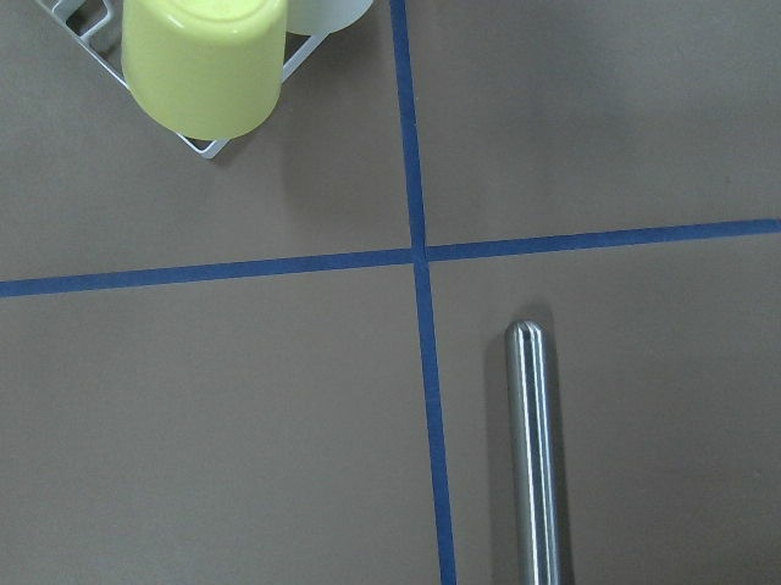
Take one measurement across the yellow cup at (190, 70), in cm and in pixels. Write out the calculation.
Physical size ~ 7.1 cm
Edge pixels: (123, 70), (281, 70)
Size in pixels = 281 - 123 = 158 px
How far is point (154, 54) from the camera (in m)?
0.227
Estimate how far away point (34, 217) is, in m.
0.357
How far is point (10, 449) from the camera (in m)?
0.353
